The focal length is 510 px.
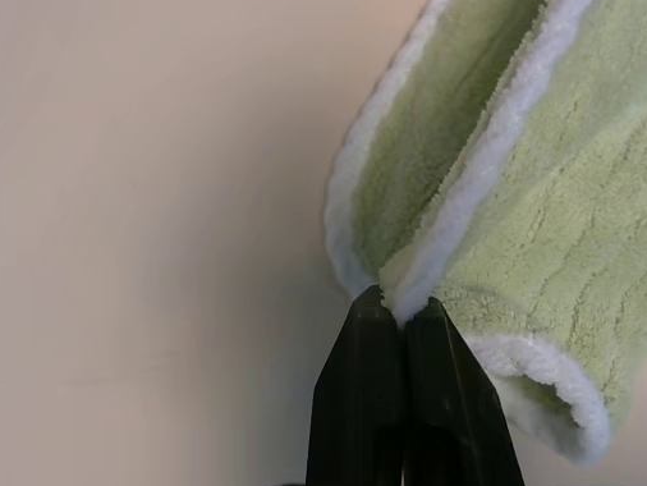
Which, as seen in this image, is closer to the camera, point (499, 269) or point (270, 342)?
point (499, 269)

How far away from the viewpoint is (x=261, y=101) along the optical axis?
0.191m

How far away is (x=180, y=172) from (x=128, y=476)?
119mm

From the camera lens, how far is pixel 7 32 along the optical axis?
0.217 meters

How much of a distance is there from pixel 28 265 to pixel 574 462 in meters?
0.212

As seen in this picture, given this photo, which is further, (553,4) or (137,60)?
(137,60)

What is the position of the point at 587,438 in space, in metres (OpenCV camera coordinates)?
(0.074, 0.055, 0.136)

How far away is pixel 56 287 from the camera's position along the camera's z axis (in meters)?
0.205

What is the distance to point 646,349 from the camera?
0.454ft

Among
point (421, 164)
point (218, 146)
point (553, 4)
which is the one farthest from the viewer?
point (218, 146)

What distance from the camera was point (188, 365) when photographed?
0.627ft

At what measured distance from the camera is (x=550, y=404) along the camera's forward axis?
0.139 meters

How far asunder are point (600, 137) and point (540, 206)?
2.6cm

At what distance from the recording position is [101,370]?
0.653ft

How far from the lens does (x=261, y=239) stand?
0.615ft

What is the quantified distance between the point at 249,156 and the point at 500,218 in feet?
0.316

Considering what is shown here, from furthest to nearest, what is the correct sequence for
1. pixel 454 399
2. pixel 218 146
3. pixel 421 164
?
pixel 218 146 → pixel 421 164 → pixel 454 399

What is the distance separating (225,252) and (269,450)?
0.244 ft

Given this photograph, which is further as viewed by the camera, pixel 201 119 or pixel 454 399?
pixel 201 119

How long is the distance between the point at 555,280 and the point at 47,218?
0.191m

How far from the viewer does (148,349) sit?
0.195 metres

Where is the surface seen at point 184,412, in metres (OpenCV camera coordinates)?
(-0.052, 0.064, 0.191)

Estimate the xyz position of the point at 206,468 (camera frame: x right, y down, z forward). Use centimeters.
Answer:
(-4.3, 8.4, 18.8)
